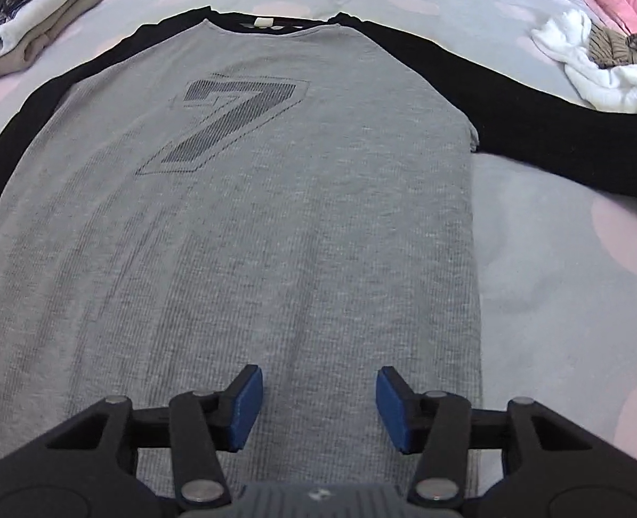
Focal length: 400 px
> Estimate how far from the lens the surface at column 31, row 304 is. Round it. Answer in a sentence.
Measured from the camera, the surface at column 31, row 304 is 0.20 metres away.
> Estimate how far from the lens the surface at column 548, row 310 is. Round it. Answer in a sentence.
Measured from the camera, the surface at column 548, row 310 is 0.21 metres away.
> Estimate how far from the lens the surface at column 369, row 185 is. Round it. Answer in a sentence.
Measured from the camera, the surface at column 369, row 185 is 0.25 metres away.
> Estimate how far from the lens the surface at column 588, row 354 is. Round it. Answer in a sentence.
Measured from the camera, the surface at column 588, row 354 is 0.19 metres away.
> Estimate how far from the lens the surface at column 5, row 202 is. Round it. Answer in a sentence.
Measured from the camera, the surface at column 5, row 202 is 0.23 metres away.
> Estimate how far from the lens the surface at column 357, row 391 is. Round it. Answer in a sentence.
Measured from the camera, the surface at column 357, row 391 is 0.18 metres away.
